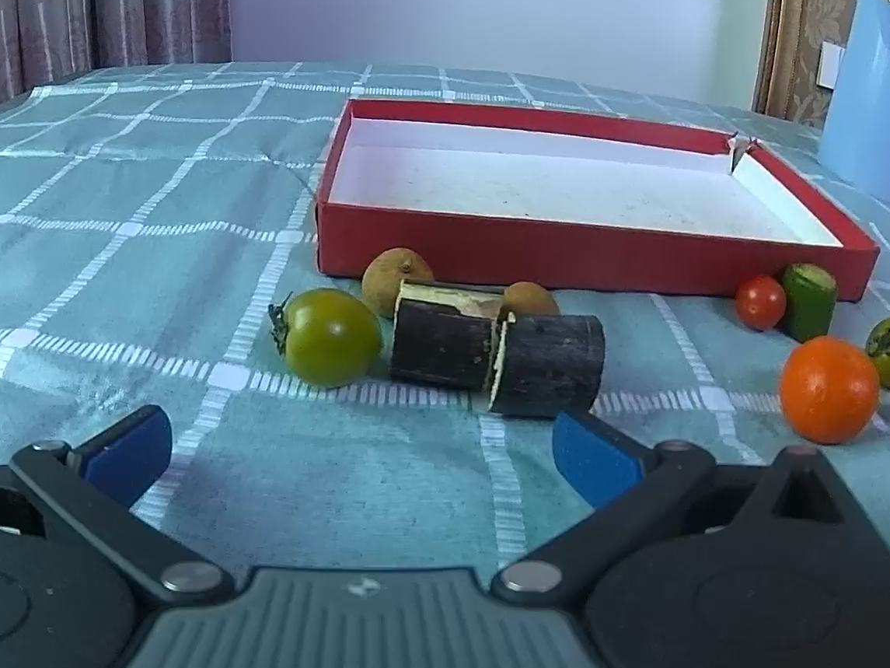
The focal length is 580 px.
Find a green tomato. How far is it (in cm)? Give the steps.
Location: (329, 340)
Endpoints: (281, 354), (376, 319)
Span in pixels = √((376 − 281)² + (354 − 319)²) = 101 px
Physical span ≈ 3.3 cm
Distance = focal length × physical span / span in pixels = 580 × 3.3 / 101 = 19.0 cm
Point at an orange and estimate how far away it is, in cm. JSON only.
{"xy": [830, 382], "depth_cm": 15.5}
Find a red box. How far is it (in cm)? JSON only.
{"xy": [563, 200], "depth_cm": 33.6}
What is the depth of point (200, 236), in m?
0.283
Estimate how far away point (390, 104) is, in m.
0.398
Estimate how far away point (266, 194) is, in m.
0.331
